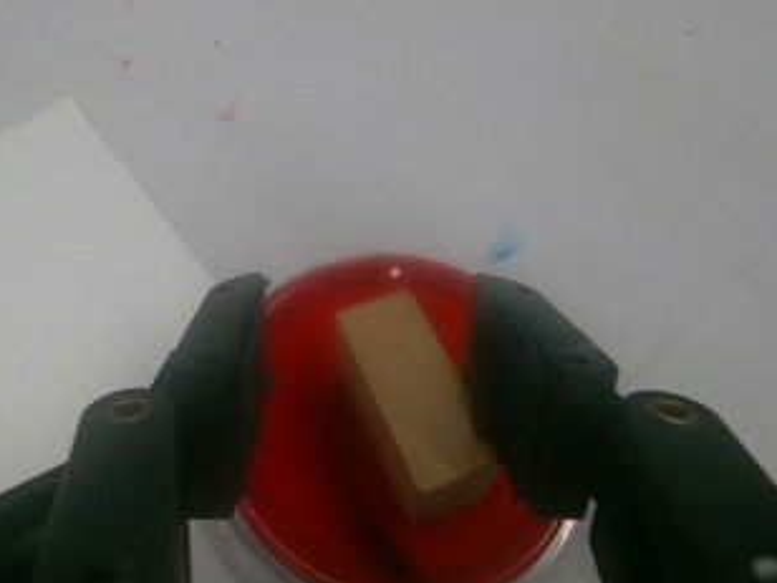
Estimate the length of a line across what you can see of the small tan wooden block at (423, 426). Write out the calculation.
True size ≈ 4.3 cm
Opposite edges: (366, 302), (460, 506)
Size in the image = √((460 - 366)² + (506 - 302)²) = 225 px
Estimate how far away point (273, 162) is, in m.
0.166
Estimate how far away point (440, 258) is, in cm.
15.1
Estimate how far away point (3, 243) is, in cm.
15.0
